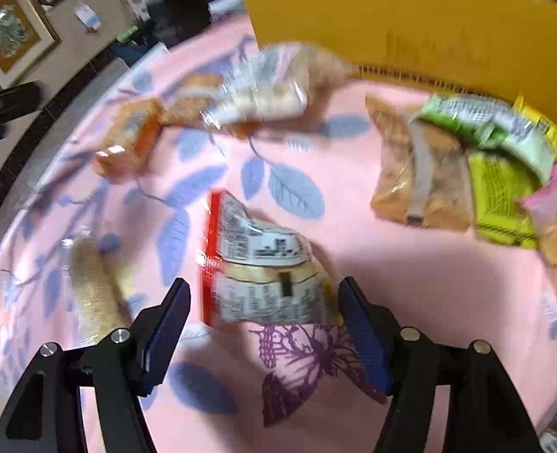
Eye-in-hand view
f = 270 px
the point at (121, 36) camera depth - 1404 mm
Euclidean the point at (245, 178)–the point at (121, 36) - 2224 mm
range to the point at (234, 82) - 164 mm
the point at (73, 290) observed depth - 132 mm
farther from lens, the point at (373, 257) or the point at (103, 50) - The point at (103, 50)
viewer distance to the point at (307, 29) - 170 mm
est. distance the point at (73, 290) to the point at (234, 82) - 178 mm
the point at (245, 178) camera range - 174 mm
